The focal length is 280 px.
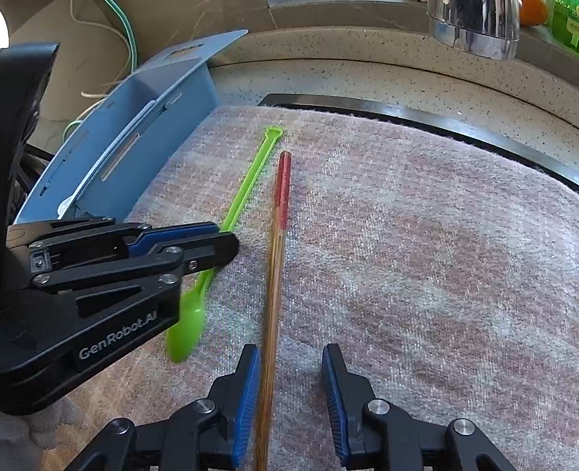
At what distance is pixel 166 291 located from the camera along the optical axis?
9.5 cm

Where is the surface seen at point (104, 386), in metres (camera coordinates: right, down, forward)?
(-0.128, 0.097, 0.143)

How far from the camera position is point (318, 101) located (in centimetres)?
27.0

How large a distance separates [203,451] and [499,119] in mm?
326

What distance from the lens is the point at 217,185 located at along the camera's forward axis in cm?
19.7

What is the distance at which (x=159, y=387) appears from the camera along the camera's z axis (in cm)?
13.4

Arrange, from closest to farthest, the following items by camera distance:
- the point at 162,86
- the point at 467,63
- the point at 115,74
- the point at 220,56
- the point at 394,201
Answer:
the point at 394,201 < the point at 467,63 < the point at 162,86 < the point at 220,56 < the point at 115,74

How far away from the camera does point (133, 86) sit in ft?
1.039

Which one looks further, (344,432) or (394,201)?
(394,201)

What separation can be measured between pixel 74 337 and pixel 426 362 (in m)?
0.133

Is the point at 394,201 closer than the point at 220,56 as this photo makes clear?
Yes

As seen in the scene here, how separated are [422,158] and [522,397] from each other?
0.477ft

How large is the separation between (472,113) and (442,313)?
21.9 centimetres

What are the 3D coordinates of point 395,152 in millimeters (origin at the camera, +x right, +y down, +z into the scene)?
(67, -55, 171)

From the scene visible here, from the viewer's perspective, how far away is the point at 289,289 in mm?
144

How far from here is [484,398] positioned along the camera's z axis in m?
0.087

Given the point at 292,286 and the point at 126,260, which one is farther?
the point at 292,286

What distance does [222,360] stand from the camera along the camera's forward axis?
13.3cm

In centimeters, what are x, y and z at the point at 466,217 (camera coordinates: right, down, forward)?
(9.6, -1.3, 13.4)

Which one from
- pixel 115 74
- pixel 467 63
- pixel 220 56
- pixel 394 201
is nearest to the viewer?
pixel 394 201

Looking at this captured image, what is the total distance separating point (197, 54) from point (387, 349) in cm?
31.3

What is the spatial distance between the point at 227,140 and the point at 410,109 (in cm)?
16.8

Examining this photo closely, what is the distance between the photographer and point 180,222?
0.191m
